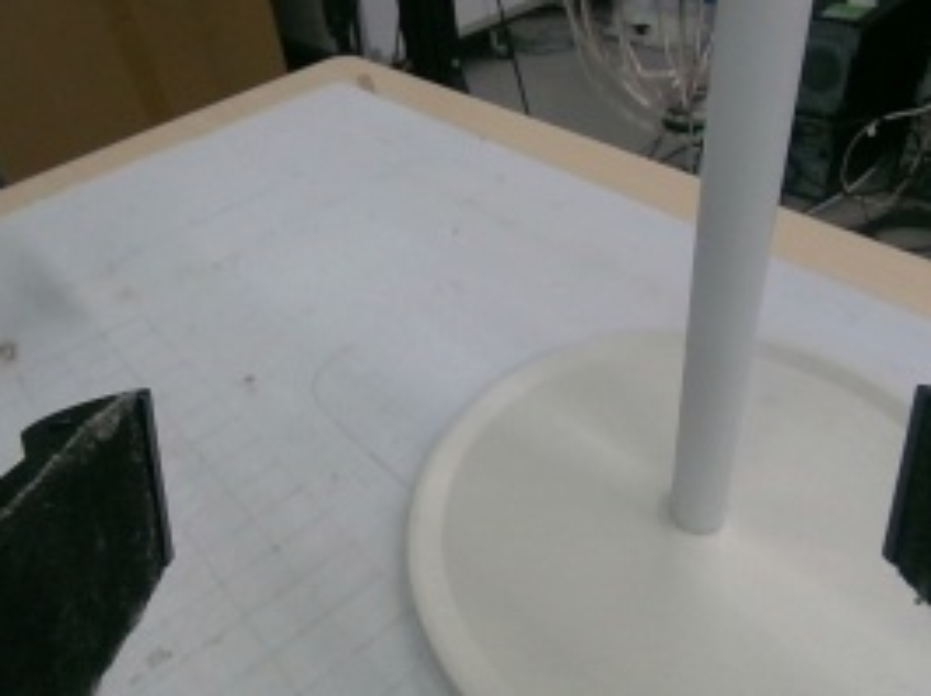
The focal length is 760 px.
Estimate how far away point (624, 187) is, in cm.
48.0
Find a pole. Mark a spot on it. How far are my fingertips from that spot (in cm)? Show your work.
Where the fingertips would meet: at (505, 430), depth ≈ 11.2 cm
Pole: at (733, 232), depth ≈ 18.4 cm
Ahead = object depth - fingertip depth = 18.4 - 11.2 = 7.2 cm
Right of the fingertips ≈ 6.1 cm
Down from the fingertips ≈ -4.4 cm
Total distance = √(ahead² + right² + down²) = √(7.2² + 6.1² + (-4.4)²) = 10.4 cm
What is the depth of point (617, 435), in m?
0.302
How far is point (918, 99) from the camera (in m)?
1.432
